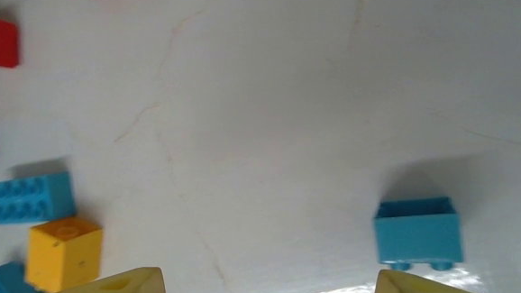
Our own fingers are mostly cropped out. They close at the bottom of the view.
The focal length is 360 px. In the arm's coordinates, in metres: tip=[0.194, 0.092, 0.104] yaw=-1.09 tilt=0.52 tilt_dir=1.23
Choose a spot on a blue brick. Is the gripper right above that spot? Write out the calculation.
Blue brick: pixel (4, 289)
Where the gripper would land: (336, 209)
Error right in the image ≈ -0.237 m
Error up in the image ≈ -0.077 m
Image right, in the arm's axes = (cos(yaw), sin(yaw)) = (cos(-1.09), sin(-1.09)) = (0.462, -0.887)
Image up, in the arm's axes = (-sin(yaw), cos(yaw)) = (0.887, 0.462)
Move = error right * image right + error up * image up = -0.237 * (0.462, -0.887) + (-0.077) * (0.887, 0.462) = (-0.178, 0.175) m
New position = tip + move = (0.194, 0.092) + (-0.178, 0.175) = (0.016, 0.267) m
Length of the move = sqrt((-0.178)^2 + 0.175^2) = 0.250 m
Lined up (within 0.02 m)? 0.250 >= 0.02, so no
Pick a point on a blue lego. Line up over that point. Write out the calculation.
Blue lego: pixel (416, 231)
Where the gripper would land: (336, 209)
Error right in the image ≈ 0.037 m
Error up in the image ≈ 0.002 m
Image right, in the arm's axes = (cos(yaw), sin(yaw)) = (cos(-1.09), sin(-1.09)) = (0.462, -0.887)
Image up, in the arm's axes = (-sin(yaw), cos(yaw)) = (0.887, 0.462)
Move = error right * image right + error up * image up = 0.037 * (0.462, -0.887) + 0.002 * (0.887, 0.462) = (0.019, -0.032) m
New position = tip + move = (0.194, 0.092) + (0.019, -0.032) = (0.213, 0.060) m
Length of the move = sqrt(0.019^2 + (-0.032)^2) = 0.037 m
Lined up already (within 0.02 m)? 0.037 >= 0.02, so no
